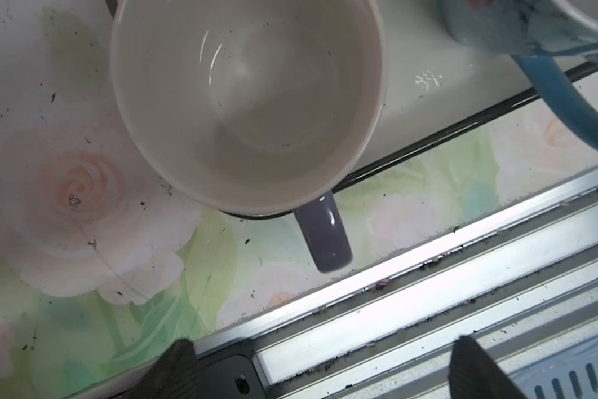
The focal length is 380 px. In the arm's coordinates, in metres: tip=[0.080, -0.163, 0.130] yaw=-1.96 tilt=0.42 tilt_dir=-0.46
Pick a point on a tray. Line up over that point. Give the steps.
Tray: pixel (413, 66)
Spot straight below the gripper: (315, 232)
Error right in the picture ≈ 0.054 m
Error up in the picture ≈ 0.086 m
Picture right, in the arm's axes = (cos(yaw), sin(yaw)) = (cos(-1.96), sin(-1.96)) = (-0.379, -0.925)
Picture up, in the arm's axes = (-sin(yaw), cos(yaw)) = (0.925, -0.379)
Move = error right × picture right + error up × picture up = 0.054 × (-0.379, -0.925) + 0.086 × (0.925, -0.379) = (0.059, -0.083) m
Target = tip + move = (0.080, -0.163) + (0.059, -0.083) = (0.139, -0.246) m
Length of the move = √(0.059² + (-0.083)²) = 0.102 m
Lined up to begin with (within 0.02 m)? 0.102 ≥ 0.02, so no
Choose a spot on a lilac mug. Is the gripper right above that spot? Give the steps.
Lilac mug: pixel (247, 63)
Spot straight below the gripper: (315, 232)
Error right in the picture ≈ -0.036 m
Error up in the picture ≈ 0.088 m
Picture right, in the arm's axes = (cos(yaw), sin(yaw)) = (cos(-1.96), sin(-1.96)) = (-0.379, -0.925)
Picture up, in the arm's axes = (-sin(yaw), cos(yaw)) = (0.925, -0.379)
Move = error right × picture right + error up × picture up = -0.036 × (-0.379, -0.925) + 0.088 × (0.925, -0.379) = (0.095, 0.000) m
Target = tip + move = (0.080, -0.163) + (0.095, 0.000) = (0.175, -0.163) m
Length of the move = √(0.095² + 0.000²) = 0.095 m
Lined up (within 0.02 m)? 0.095 ≥ 0.02, so no
